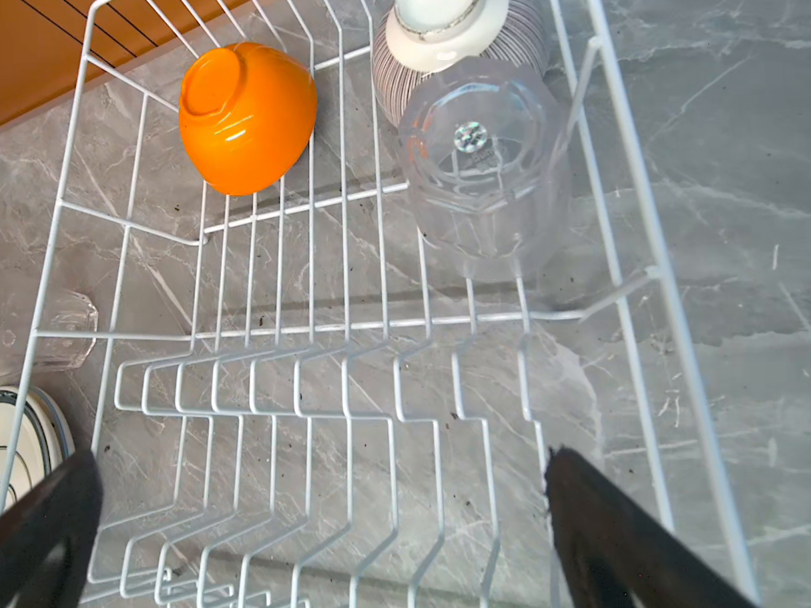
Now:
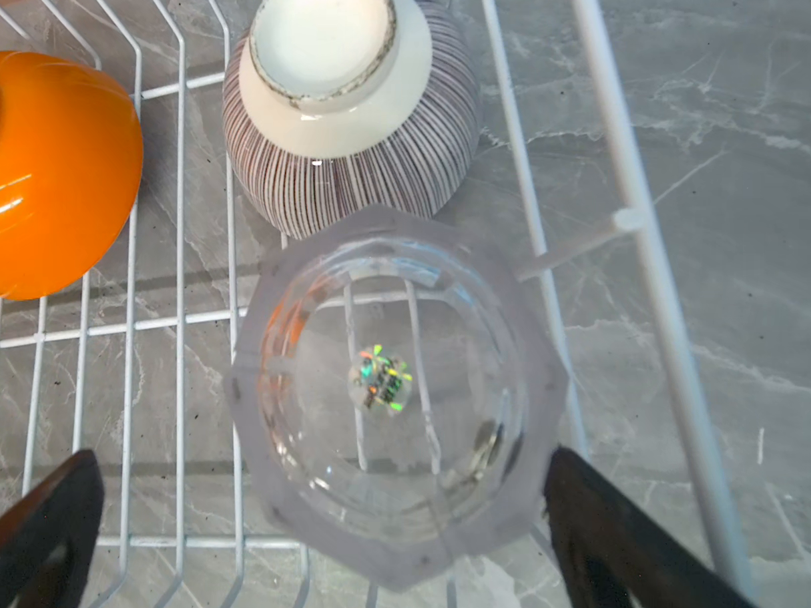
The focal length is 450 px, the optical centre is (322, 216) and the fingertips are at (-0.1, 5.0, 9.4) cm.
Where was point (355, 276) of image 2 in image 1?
[457, 95]
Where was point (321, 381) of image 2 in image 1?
[440, 142]
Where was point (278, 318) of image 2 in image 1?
[419, 117]
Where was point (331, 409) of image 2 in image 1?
[445, 153]
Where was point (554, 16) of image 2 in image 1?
out of view
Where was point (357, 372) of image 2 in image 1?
[459, 135]
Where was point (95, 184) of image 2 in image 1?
[289, 121]
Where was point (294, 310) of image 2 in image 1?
[427, 113]
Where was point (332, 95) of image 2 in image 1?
[444, 28]
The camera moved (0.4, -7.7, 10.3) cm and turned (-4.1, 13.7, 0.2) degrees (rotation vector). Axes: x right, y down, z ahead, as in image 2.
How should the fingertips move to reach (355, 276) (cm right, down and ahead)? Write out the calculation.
Match in image 1: (457, 95)
Lens distortion: small, but non-square pixels can throw off triangulation
Depth by eye ≈ 9.7 cm
Right of the camera = (x − centre x) × depth ÷ focal length = (355 − 322) × 9.7 ÷ 450 = 0.7 cm
Down from the camera = (y − centre y) × depth ÷ focal length = (276 − 216) × 9.7 ÷ 450 = 1.3 cm
From the fingertips = (right, down, depth) − fingertips = (0.7, 1.3, 9.7) − (-0.1, 5.0, 9.4) = (0.8, -3.7, 0.3) cm
Between the fingers? no
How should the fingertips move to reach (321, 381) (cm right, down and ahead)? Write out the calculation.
Match in image 1: (440, 142)
Lens distortion: small
Corrected for the turn = (440, 142) rotated by (4.1, -13.7, -0.2) degrees = (330, 111)
Parallax in y = 111 − 381 = -270 px
Pixels from centre = 111 − 216 = -105 px
Depth = (focal length × move down − pixels from centre × move ahead) ÷ parallax = (450 × (-7.7) − (-105) × 10.3) ÷ (-270) = (-3465 − (-1081.5)) ÷ (-270) = -2383.5 ÷ (-270) = 8.8 cm
Right of the camera ≈ 0.0 cm
Down from the camera ≈ 3.0 cm
From the fingertips = (right, down, depth) − fingertips = (0.0, 3.0, 8.8) − (-0.1, 5.0, 9.4) = (0.1, -2.0, -0.6) cm
Between the fingers? no
